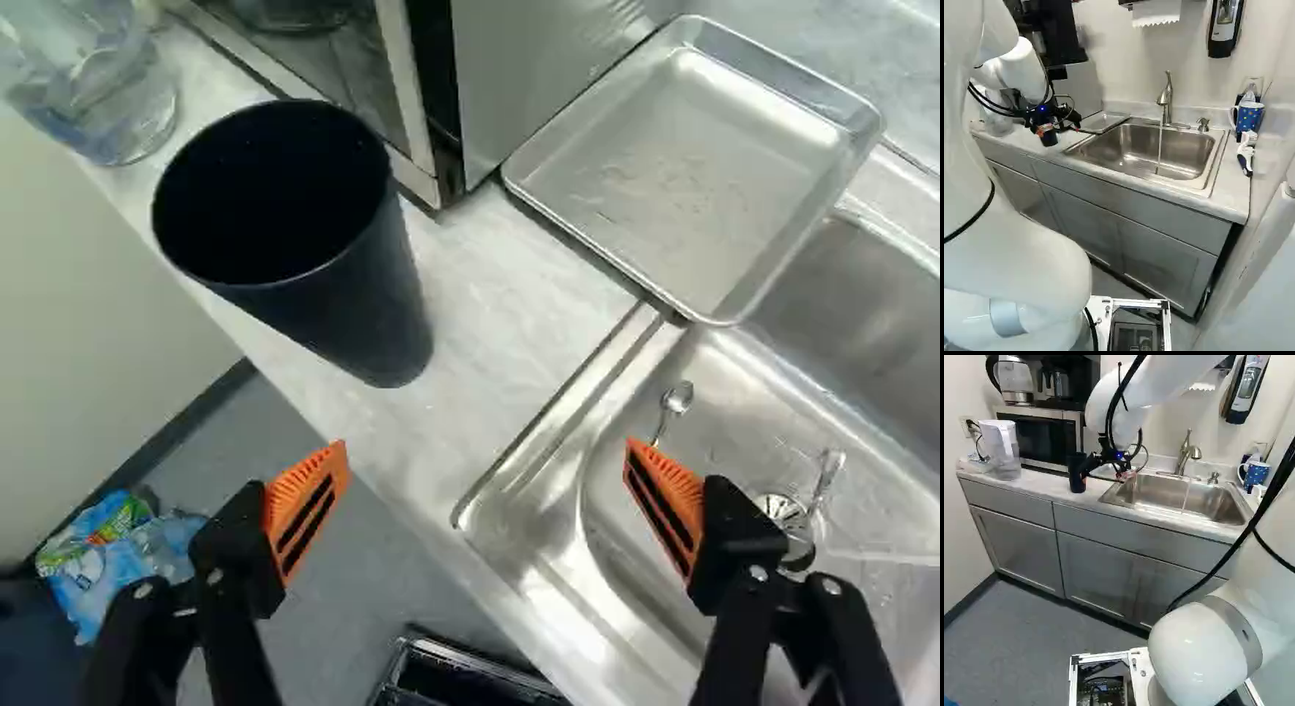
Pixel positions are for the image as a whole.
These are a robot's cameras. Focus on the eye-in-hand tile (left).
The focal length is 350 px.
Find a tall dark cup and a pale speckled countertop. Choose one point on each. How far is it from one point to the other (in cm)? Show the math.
Tall dark cup: pixel (358, 294), depth ≈ 14.1 cm
Pale speckled countertop: pixel (499, 282), depth ≈ 29.9 cm
Difference in the image plane ≈ 7.9 cm
Depth difference = 29.9 - 14.1 = 15.8 cm
Distance = √(difference in the image plane² + depth difference²) = √(7.9² + 15.8²) = 17.7 cm
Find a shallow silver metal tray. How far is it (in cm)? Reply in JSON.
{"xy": [683, 176], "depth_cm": 31.9}
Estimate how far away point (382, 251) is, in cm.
13.5
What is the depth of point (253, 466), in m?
1.006
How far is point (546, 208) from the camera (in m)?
0.287
